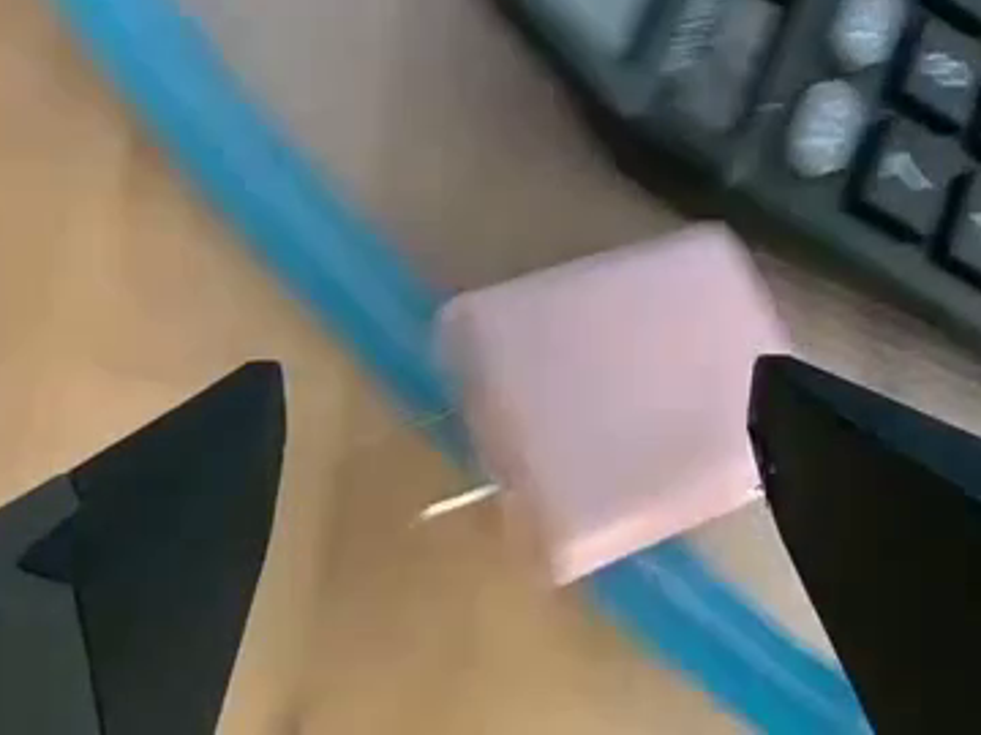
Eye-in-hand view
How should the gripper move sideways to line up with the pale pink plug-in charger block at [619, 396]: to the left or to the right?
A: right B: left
A: right
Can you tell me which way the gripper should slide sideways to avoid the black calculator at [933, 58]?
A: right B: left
B: left
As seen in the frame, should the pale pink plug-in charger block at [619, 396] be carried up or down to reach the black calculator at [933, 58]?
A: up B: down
A: up
